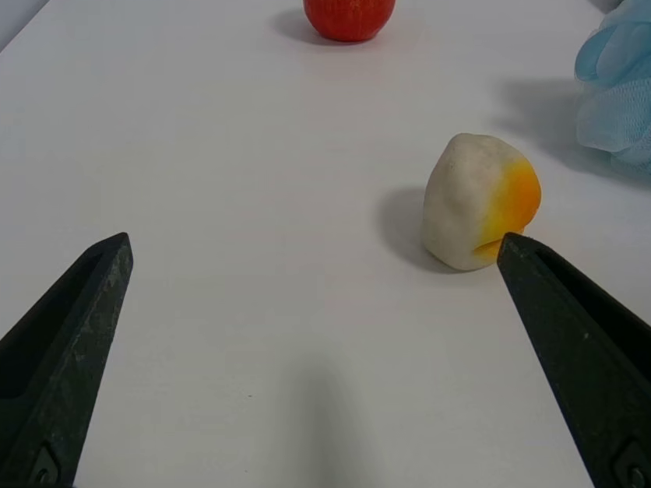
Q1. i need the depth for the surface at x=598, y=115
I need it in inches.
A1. 12.0 inches

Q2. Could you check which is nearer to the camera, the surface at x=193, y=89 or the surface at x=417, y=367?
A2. The surface at x=417, y=367

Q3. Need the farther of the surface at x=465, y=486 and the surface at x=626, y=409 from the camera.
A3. The surface at x=465, y=486

